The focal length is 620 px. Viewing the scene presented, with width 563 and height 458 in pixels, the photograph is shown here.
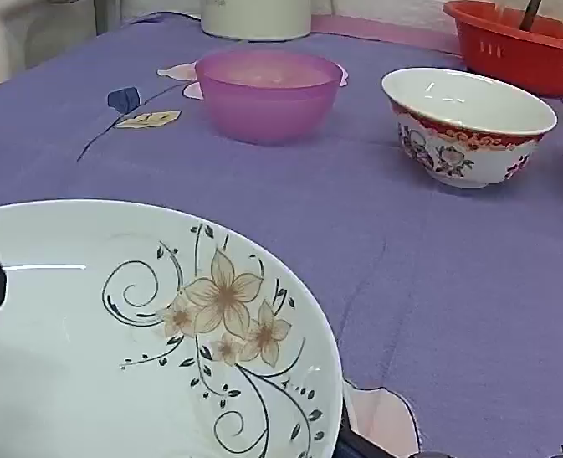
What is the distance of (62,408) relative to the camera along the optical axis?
14.9 centimetres

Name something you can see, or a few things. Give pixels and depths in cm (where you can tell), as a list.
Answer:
- red-patterned white bowl (468, 126)
- purple bowl (268, 95): 38.5 cm

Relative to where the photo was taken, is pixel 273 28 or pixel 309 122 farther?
pixel 273 28

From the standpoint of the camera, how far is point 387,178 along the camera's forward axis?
382 millimetres

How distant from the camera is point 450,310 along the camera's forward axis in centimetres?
27.3

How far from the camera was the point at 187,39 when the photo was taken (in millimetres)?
665

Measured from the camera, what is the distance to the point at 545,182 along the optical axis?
0.399 m

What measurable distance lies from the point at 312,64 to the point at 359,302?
0.233 m

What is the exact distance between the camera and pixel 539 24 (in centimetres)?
58.4

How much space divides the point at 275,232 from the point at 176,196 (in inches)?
2.52

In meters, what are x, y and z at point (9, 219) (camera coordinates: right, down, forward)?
(-0.082, -0.003, 0.177)

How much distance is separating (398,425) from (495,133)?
18.3cm

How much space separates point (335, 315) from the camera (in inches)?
10.39

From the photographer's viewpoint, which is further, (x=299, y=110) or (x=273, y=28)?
(x=273, y=28)

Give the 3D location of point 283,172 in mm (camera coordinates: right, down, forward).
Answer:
(1, -34, 379)

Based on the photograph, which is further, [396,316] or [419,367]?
[396,316]

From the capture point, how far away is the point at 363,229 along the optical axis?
1.070 feet

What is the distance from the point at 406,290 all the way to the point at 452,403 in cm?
7.0
